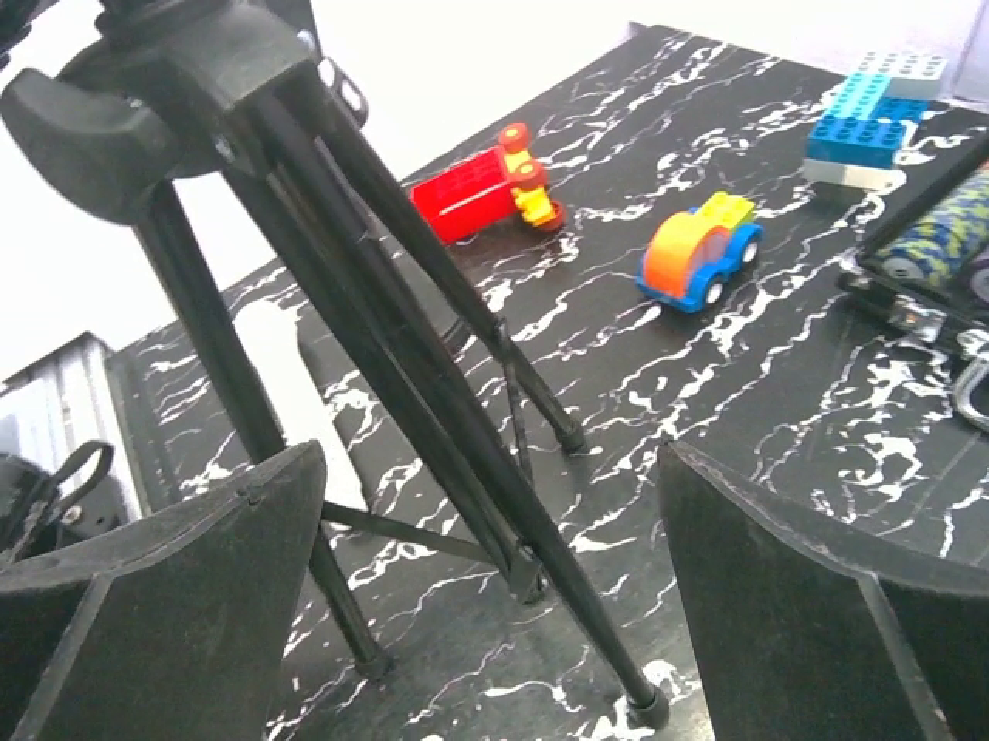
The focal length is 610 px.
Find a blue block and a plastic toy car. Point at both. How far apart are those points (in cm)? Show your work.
Blue block: at (839, 139), depth ≈ 46.6 cm
Plastic toy car: at (702, 246), depth ≈ 41.9 cm
Difference across the image ≈ 15.6 cm
Depth difference = 46.6 - 41.9 = 4.7 cm
Total distance = sqrt(difference across the image^2 + depth difference^2) = sqrt(15.6^2 + 4.7^2) = 16.3 cm
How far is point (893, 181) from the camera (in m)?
0.476
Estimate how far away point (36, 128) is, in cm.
14.8
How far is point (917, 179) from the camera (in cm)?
47.2
